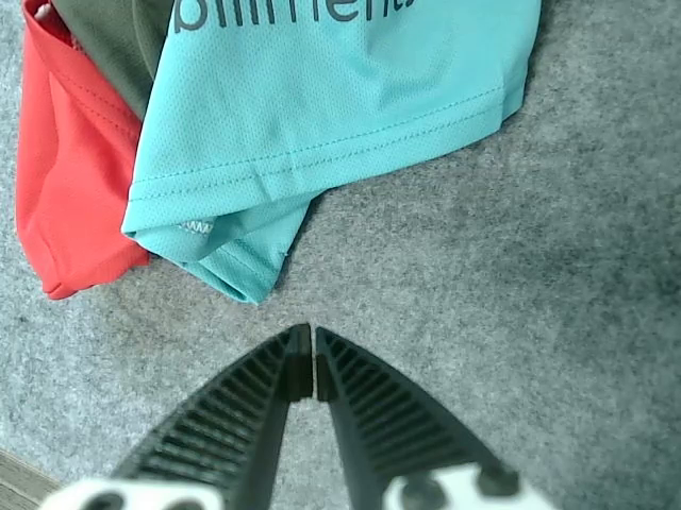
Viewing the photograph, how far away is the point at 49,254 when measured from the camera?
0.211 metres

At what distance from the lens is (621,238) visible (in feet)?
0.631

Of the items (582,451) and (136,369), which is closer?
(582,451)

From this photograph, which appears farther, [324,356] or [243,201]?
[243,201]

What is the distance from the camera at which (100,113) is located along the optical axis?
18.2 centimetres

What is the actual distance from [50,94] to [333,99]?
0.136 m

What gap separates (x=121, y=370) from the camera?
25.1 cm

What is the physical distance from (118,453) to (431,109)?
228 mm

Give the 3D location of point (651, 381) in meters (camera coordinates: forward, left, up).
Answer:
(0.190, -0.123, -0.050)

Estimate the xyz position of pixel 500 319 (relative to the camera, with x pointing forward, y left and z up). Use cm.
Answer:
(20.4, -6.9, -2.7)

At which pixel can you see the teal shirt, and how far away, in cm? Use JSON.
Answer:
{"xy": [330, 105], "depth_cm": 17.3}

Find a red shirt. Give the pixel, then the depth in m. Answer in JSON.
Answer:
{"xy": [75, 182], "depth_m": 0.202}

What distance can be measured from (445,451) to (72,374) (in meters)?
0.239

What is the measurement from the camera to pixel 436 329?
8.28 inches

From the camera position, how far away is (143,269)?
249 mm

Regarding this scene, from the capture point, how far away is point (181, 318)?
24.3 cm

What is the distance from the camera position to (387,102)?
0.585 feet

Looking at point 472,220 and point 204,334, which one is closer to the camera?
point 472,220

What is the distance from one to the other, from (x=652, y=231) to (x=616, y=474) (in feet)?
0.322
